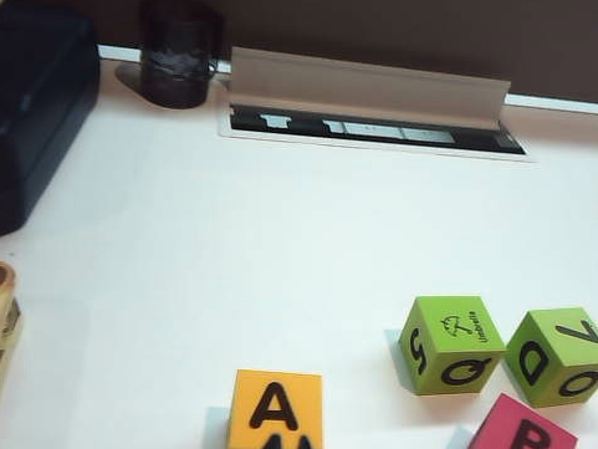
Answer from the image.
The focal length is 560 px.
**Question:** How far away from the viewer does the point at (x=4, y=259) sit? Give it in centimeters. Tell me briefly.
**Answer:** The camera is separated from the point at (x=4, y=259) by 43.8 cm.

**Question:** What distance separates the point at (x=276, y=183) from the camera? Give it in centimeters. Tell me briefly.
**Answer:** The distance from the camera to the point at (x=276, y=183) is 57.0 cm.

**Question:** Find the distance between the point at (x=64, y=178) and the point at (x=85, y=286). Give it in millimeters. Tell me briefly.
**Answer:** Measured in 3D, the distance from the point at (x=64, y=178) to the point at (x=85, y=286) is 138 mm.

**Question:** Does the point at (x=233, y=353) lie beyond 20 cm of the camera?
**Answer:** Yes.

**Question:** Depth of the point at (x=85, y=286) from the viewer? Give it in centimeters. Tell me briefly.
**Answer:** The z-distance from the camera to the point at (x=85, y=286) is 42.8 cm.

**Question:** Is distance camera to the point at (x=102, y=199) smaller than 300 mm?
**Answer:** No.

